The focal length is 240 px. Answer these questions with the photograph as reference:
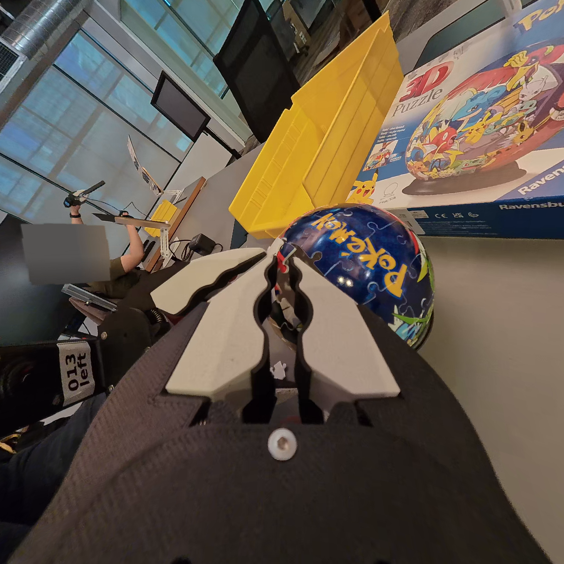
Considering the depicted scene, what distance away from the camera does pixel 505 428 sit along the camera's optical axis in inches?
5.54

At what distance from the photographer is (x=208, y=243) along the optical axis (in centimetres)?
77.2

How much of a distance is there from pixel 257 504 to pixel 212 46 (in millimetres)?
6378

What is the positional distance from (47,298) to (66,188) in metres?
2.09

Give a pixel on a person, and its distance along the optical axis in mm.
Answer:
(131, 259), 1700 mm

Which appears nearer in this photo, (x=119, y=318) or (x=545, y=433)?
(x=545, y=433)

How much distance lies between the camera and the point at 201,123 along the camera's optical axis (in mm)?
1487

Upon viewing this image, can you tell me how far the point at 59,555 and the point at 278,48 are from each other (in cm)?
127.3

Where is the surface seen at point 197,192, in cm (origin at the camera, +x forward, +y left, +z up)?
(164.6, 58.5, 62.4)

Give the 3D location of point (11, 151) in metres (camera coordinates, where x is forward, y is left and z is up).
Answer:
(3.389, 3.869, 1.866)

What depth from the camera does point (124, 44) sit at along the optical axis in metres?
3.75

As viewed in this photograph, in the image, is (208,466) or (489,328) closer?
(208,466)

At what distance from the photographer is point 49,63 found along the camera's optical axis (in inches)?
133.64

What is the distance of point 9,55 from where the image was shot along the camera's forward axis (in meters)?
2.71

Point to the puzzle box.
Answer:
(473, 122)

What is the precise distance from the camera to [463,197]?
0.576ft

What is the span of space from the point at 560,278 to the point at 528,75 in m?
0.15

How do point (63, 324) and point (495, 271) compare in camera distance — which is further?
point (63, 324)

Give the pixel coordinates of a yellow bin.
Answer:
(320,137)

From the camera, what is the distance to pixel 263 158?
1.495 ft
